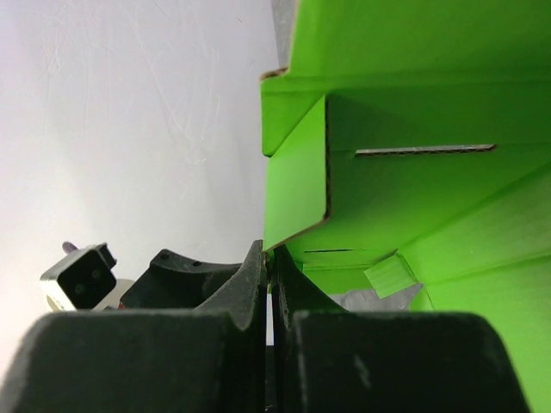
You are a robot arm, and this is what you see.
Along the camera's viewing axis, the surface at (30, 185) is 61 cm out.
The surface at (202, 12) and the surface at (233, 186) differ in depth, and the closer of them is the surface at (202, 12).
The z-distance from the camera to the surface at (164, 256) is 30 cm.
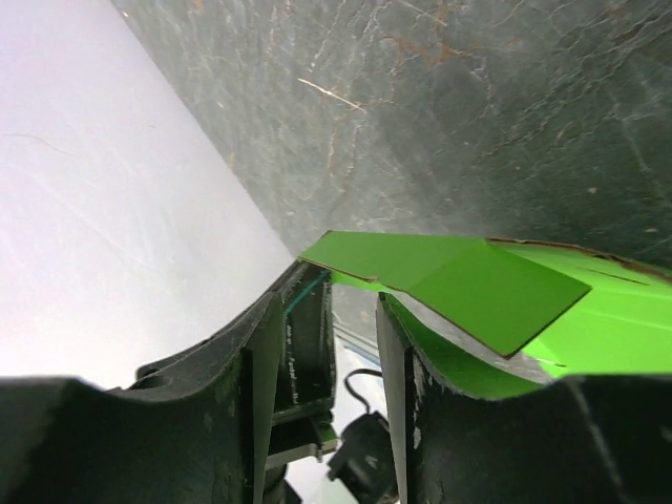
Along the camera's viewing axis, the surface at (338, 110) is 28 cm out.
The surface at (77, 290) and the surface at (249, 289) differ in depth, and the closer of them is the surface at (77, 290).
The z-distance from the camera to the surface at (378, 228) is 35 cm.
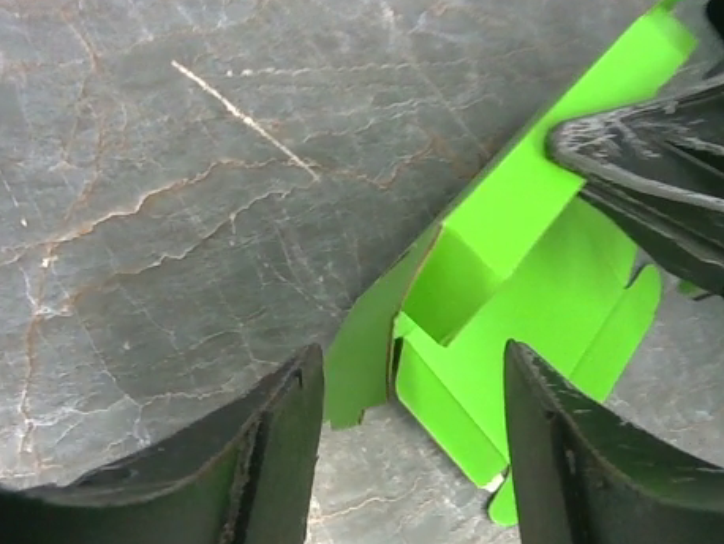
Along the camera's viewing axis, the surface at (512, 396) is 13 cm out.
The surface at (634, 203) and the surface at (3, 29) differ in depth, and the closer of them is the surface at (634, 203).
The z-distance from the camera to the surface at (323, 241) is 25 cm.
